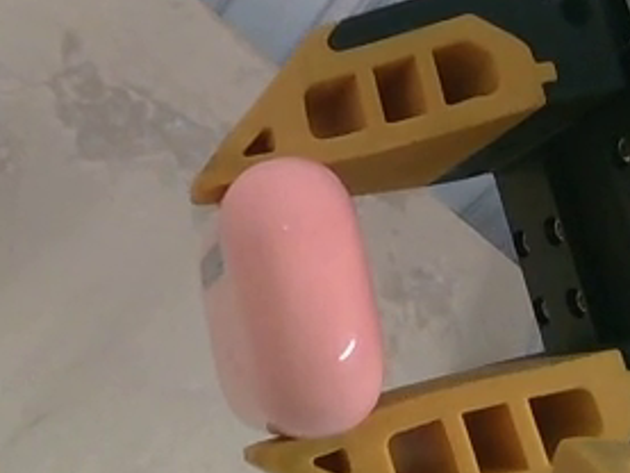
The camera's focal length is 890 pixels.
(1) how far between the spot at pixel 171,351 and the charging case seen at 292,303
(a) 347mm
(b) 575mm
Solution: a
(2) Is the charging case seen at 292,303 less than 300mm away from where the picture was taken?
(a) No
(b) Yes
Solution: b
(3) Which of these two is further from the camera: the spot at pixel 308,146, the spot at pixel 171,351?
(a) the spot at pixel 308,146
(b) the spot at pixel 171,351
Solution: b
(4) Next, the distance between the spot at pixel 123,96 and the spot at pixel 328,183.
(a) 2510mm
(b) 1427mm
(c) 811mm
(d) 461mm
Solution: d
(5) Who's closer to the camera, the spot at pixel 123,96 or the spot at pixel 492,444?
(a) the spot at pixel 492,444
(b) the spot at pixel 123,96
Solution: a
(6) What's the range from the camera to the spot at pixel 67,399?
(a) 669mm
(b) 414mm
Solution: b
